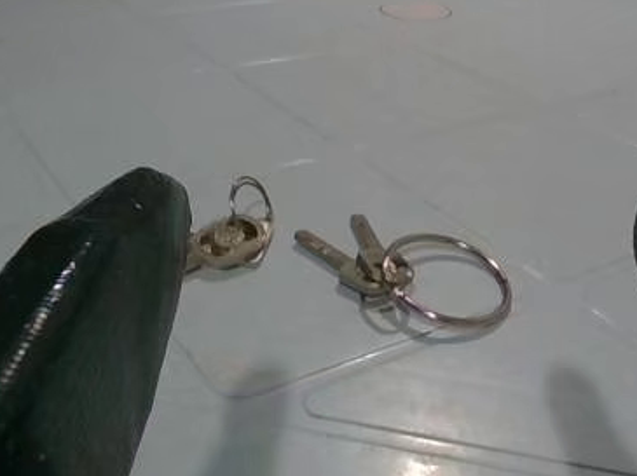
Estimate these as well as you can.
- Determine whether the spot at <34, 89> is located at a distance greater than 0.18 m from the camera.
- Yes
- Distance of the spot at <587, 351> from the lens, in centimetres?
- 21 cm
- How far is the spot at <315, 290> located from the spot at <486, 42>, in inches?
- 10 in
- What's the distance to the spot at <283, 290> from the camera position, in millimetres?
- 231 mm
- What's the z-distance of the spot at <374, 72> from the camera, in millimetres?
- 383 mm
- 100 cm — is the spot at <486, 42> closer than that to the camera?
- Yes
